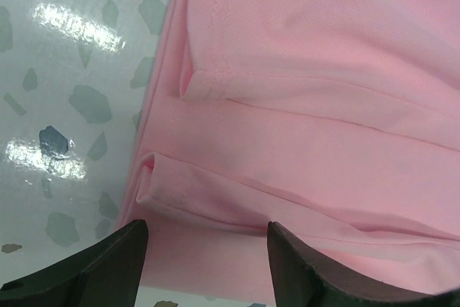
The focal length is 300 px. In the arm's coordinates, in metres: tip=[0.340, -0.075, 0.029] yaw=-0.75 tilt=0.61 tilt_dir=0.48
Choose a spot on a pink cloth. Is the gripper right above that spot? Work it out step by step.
Pink cloth: at (303, 111)
Where the gripper would land: (204, 222)
Gap right in the picture ≈ 0.059 m
Gap up in the picture ≈ 0.056 m
Picture right, in the arm's axes = (cos(yaw), sin(yaw)) = (cos(-0.75), sin(-0.75)) = (0.732, -0.682)
Picture up, in the arm's axes = (-sin(yaw), cos(yaw)) = (0.682, 0.732)
Move = gap right × picture right + gap up × picture up = 0.059 × (0.732, -0.682) + 0.056 × (0.682, 0.732) = (0.081, 0.001) m
Target = tip + move = (0.340, -0.075) + (0.081, 0.001) = (0.421, -0.074) m
Length of the move = √(0.081² + 0.001²) = 0.081 m
Lined up (within 0.02 m)? 0.081 ≥ 0.02, so no
